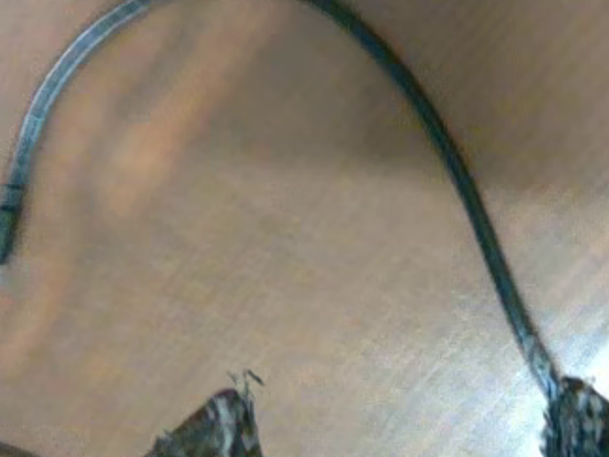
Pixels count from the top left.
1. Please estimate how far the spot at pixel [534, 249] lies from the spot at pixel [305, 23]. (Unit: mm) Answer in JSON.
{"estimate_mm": 84}
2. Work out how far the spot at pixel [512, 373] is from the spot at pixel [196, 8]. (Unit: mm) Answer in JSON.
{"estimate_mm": 132}
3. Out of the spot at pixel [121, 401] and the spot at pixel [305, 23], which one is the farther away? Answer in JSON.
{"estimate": "spot at pixel [121, 401]"}
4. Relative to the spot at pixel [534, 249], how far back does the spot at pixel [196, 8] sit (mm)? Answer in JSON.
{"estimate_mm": 26}
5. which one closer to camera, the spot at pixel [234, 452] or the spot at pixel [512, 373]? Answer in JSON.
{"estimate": "spot at pixel [234, 452]"}
